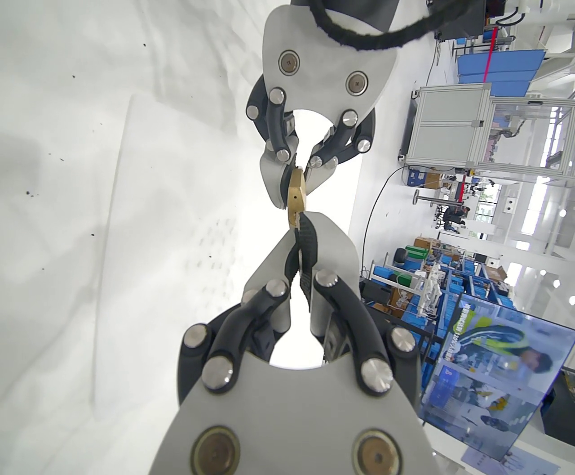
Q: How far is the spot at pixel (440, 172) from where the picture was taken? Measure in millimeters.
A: 2954 mm.
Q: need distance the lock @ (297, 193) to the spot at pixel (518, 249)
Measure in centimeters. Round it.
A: 779 cm
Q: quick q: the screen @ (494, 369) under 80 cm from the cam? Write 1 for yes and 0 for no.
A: 0
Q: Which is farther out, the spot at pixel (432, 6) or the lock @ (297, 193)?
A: The spot at pixel (432, 6) is the more distant one.
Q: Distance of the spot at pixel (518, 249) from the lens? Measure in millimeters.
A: That's 5142 mm.
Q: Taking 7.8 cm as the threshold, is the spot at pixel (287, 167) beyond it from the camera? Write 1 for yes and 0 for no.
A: 1
